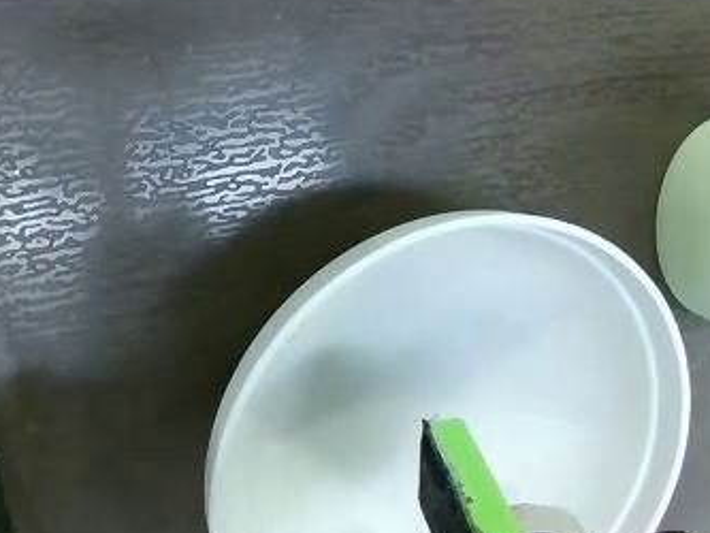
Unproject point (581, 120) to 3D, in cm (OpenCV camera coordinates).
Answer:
(6.6, -4.1, 21.5)

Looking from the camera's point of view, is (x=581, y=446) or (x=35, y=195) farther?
(x=581, y=446)

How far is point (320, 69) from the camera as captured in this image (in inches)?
7.39

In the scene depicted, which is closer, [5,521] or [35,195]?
[5,521]

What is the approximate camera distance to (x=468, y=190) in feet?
0.677

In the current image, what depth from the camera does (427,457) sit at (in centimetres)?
13.5

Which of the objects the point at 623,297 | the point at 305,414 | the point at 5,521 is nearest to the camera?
the point at 5,521

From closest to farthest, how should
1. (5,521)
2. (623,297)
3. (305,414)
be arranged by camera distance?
(5,521)
(623,297)
(305,414)

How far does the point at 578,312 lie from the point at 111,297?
0.113 meters

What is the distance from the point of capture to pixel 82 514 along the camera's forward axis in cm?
18.9

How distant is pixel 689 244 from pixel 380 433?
107 millimetres

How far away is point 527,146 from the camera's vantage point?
210 millimetres

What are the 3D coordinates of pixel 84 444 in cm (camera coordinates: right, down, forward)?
(-6.8, 4.7, 18.6)

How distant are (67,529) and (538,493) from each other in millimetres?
125

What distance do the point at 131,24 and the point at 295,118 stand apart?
0.152ft

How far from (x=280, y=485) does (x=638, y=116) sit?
0.483 ft

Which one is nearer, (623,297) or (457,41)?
(623,297)

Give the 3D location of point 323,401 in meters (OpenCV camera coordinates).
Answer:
(-0.008, 0.034, 0.192)

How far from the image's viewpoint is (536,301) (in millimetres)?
187

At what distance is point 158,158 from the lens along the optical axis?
0.587ft

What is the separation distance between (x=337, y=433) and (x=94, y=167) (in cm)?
8.9

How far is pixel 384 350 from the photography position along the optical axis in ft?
0.638

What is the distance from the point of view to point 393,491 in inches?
7.78
